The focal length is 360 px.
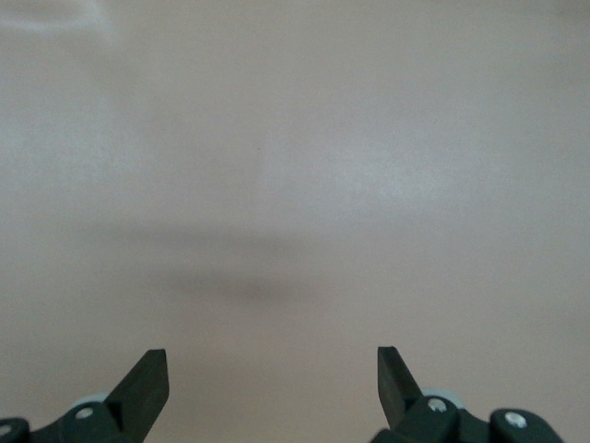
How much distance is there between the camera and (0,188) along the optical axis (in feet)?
2.06

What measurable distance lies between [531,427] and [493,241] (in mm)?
541

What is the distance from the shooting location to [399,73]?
56.5 cm

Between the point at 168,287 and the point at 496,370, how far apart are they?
566 millimetres

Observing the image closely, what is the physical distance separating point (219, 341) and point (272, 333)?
0.303 ft

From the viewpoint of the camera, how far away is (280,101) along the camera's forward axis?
582 millimetres

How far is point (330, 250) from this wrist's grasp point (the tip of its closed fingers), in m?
0.43

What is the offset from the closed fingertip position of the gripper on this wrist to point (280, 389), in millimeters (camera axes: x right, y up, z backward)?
(-18, -224, -445)

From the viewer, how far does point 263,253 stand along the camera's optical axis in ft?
1.96

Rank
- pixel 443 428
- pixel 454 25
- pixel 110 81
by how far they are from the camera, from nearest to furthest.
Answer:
pixel 443 428
pixel 454 25
pixel 110 81

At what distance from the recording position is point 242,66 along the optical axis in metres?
0.58

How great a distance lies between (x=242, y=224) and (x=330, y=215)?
0.15 m

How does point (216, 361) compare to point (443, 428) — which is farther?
point (216, 361)

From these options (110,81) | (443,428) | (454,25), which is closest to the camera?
(443,428)

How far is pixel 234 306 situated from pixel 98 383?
28.7cm

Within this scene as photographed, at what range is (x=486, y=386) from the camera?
1.911ft

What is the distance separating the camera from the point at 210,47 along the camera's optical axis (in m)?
0.59

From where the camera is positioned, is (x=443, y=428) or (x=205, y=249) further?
(x=205, y=249)

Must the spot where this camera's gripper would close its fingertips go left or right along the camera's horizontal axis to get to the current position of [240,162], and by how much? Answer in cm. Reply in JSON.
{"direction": "left", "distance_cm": 8.4}

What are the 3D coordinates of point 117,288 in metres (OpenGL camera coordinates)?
(-0.314, -0.114, -0.619)

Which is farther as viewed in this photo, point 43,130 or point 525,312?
point 43,130

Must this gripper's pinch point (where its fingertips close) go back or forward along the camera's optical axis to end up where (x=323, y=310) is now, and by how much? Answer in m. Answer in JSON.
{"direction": "forward", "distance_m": 0.433}

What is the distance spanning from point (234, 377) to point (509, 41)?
70.6 cm

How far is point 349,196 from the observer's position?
0.58 m

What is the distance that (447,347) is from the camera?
58.4cm

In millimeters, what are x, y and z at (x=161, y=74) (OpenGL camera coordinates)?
(-227, 249, -595)

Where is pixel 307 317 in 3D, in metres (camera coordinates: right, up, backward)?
(0.017, -0.159, -0.599)
